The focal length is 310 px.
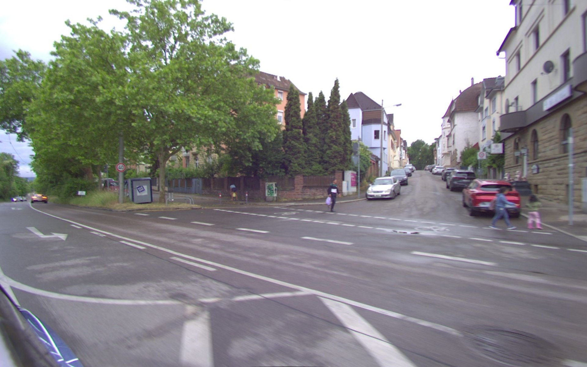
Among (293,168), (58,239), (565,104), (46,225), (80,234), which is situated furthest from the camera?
(293,168)

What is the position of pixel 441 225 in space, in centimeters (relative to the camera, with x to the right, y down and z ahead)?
(546, 151, 1096)

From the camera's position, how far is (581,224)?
10283 millimetres

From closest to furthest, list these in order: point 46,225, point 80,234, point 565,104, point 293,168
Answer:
point 80,234 < point 46,225 < point 565,104 < point 293,168

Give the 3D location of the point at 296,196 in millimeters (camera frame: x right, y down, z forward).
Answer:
(518, 987, 21929)

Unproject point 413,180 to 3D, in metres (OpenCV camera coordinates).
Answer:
(15.30, -0.23, 37.54)

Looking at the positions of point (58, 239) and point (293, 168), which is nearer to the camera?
point (58, 239)

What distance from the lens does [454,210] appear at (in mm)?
14542

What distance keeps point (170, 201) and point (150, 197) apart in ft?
7.83

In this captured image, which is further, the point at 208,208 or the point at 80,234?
the point at 208,208

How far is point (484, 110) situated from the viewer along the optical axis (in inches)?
1869

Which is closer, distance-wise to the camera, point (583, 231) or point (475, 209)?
point (583, 231)

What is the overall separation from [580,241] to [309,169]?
15.8 m

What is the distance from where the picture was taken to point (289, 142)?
21.9 metres

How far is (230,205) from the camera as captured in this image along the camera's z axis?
2104 cm

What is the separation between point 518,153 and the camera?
21284mm

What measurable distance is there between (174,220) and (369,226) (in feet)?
26.3

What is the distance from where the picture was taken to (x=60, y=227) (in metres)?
11.3

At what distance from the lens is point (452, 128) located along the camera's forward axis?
64.5 meters

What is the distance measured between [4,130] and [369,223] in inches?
1761

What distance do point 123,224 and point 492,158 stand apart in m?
29.4

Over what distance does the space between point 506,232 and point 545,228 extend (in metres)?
1.33

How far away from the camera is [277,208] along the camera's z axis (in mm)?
18130
